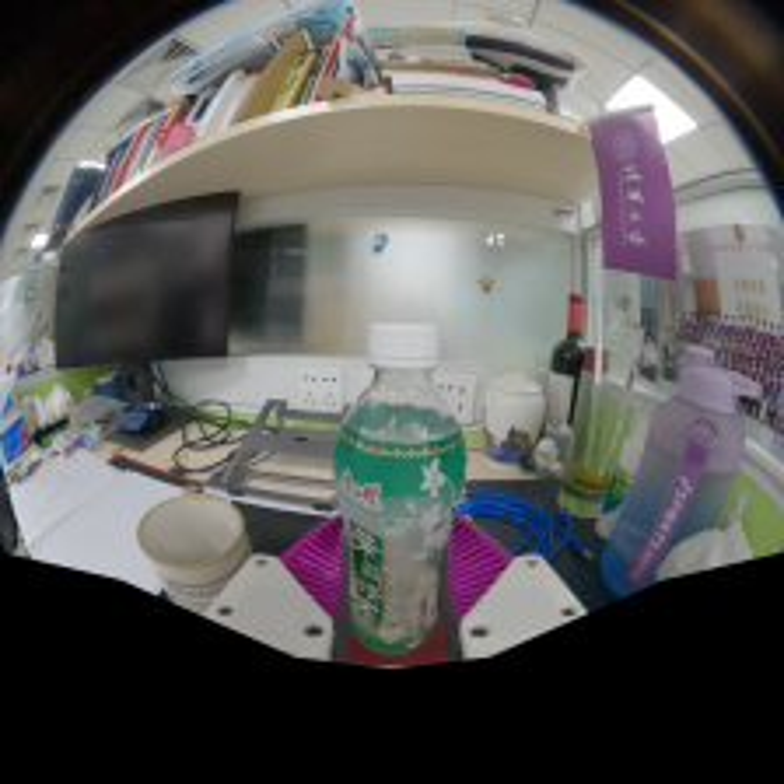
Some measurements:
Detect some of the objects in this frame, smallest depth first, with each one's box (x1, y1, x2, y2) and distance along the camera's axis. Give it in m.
- beige ceramic mug: [136, 494, 252, 612], 0.192 m
- blue cable: [455, 494, 592, 564], 0.282 m
- white ceramic jar: [483, 371, 546, 462], 0.411 m
- dark wine bottle: [550, 294, 584, 427], 0.432 m

